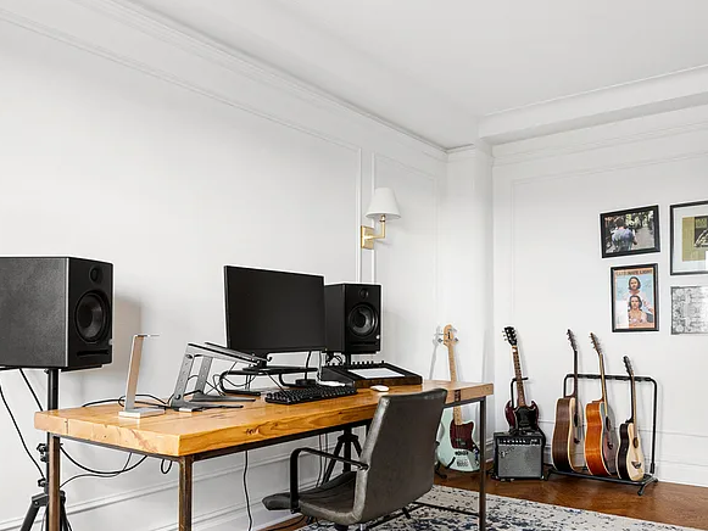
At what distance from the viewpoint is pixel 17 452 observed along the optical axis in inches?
99.9

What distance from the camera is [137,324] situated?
2.99 metres

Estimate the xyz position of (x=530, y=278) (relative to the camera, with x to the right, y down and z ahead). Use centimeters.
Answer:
(147, 12, 509)

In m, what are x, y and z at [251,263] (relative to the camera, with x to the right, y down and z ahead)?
(-0.55, 0.01, 3.58)

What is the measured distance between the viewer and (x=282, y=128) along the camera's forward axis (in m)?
3.86

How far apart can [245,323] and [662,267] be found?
315cm

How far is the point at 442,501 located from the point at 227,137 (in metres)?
2.54

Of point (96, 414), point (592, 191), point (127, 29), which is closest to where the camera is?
point (96, 414)

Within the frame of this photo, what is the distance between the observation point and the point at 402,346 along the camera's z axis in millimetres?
4710

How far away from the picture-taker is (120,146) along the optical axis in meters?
3.02

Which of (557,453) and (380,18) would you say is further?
(557,453)

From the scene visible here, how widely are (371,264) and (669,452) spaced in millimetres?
2546

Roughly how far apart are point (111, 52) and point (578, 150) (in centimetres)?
342

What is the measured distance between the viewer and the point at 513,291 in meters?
5.16

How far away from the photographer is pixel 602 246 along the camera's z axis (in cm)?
473

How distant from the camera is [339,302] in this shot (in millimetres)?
3796

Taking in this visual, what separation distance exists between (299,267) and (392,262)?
100 cm

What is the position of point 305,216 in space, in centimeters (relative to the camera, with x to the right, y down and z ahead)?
(-28, -28, 396)

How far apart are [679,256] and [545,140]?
4.66 ft

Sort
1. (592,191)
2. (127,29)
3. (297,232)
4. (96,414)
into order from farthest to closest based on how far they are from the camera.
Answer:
(592,191)
(297,232)
(127,29)
(96,414)

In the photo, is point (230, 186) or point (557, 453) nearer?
point (230, 186)

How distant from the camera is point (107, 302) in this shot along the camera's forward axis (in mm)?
2436

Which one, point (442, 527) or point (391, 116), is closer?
point (442, 527)
